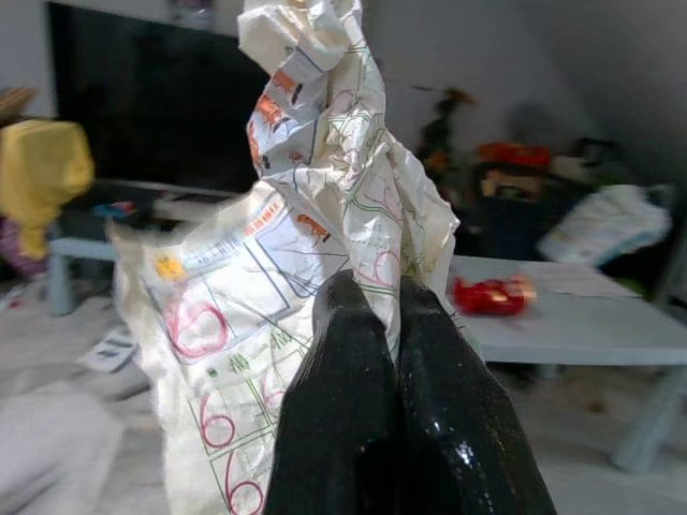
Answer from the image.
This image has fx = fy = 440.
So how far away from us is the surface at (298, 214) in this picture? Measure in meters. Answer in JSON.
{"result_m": 0.135}
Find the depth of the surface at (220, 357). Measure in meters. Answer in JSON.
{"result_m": 0.130}
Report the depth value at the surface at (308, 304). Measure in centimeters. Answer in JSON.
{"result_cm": 13.0}
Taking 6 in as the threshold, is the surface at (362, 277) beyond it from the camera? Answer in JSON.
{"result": false}
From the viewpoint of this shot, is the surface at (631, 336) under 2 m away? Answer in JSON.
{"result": true}
